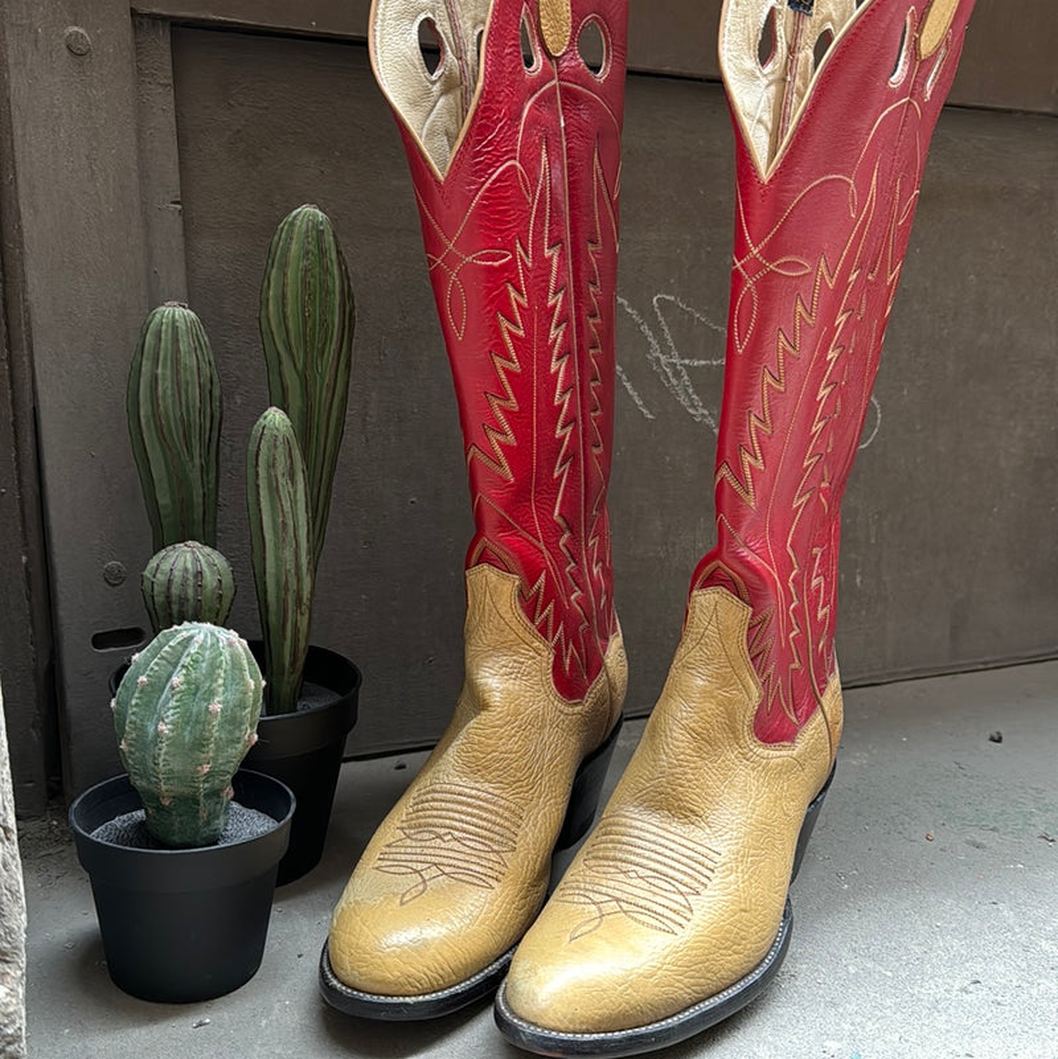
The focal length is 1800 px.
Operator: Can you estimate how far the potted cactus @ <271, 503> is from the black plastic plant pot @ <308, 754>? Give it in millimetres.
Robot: Estimated: 152 millimetres.
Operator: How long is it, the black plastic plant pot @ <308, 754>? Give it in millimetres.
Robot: Estimated 140 millimetres.
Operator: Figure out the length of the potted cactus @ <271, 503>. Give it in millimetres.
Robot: Roughly 386 millimetres.
